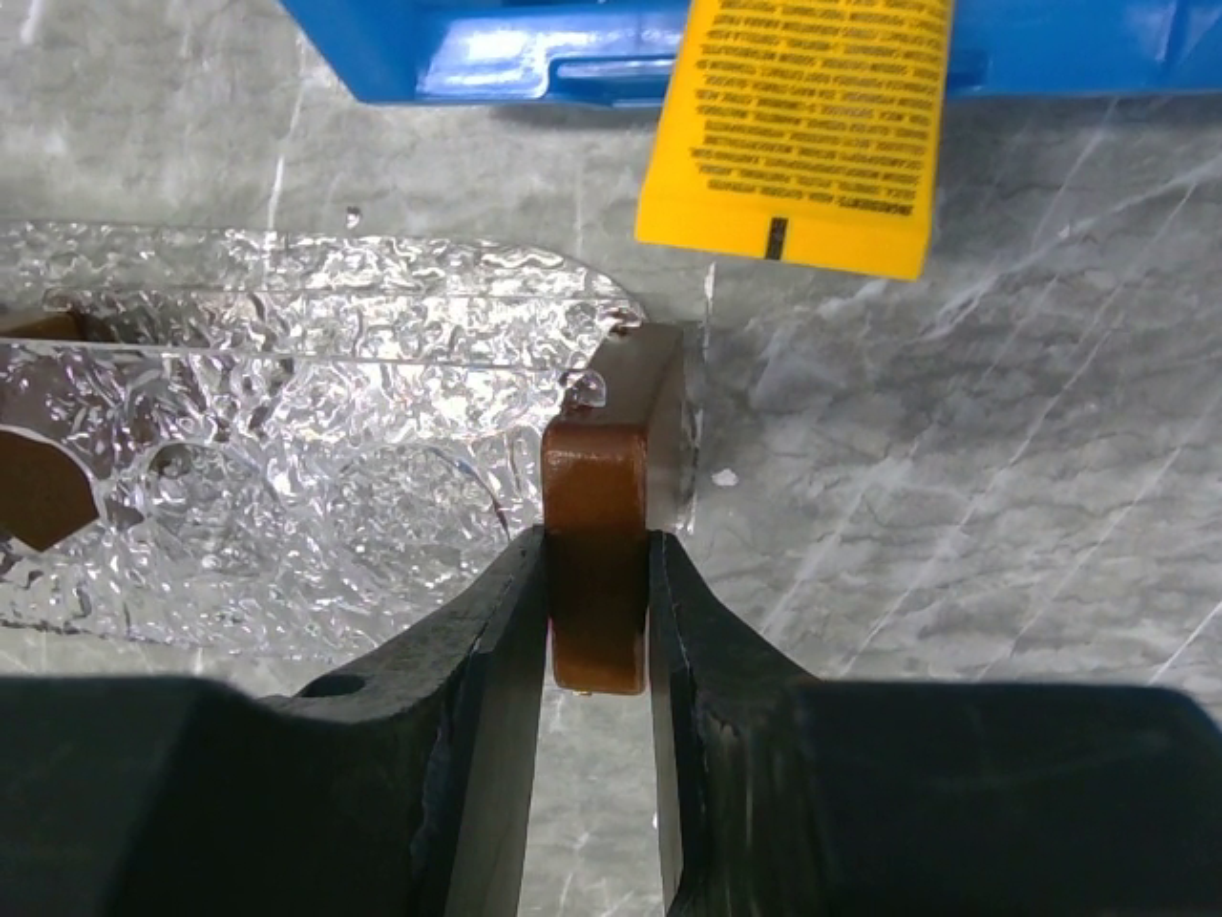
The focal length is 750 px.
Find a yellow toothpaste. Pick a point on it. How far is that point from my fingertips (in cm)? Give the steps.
Where the fingertips would meet: pixel (598, 547), depth ≈ 14.9 cm
Yellow toothpaste: pixel (795, 151), depth ≈ 11.6 cm
Forward = object depth − fingertip depth = 11.6 − 14.9 = -3.3 cm
Right of the fingertips ≈ 3.2 cm
Down from the fingertips ≈ -6.5 cm
Straight-line distance = √(forward² + right² + down²) = √((-3.3)² + 3.2² + (-6.5)²) = 8.0 cm
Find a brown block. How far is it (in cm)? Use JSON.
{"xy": [613, 457], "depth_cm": 13.1}
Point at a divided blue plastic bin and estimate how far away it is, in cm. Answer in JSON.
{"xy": [604, 52], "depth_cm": 13.2}
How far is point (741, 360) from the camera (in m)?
0.205
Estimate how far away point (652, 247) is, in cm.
19.8
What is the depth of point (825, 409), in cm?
20.6
